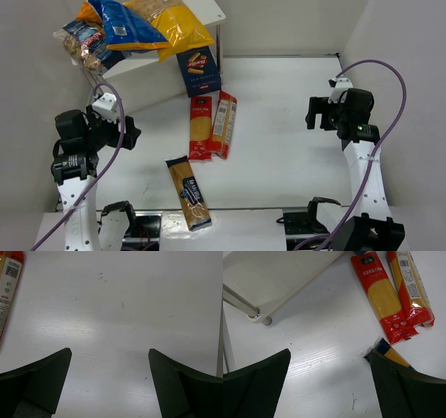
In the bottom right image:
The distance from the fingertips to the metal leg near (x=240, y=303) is 8.5 inches.
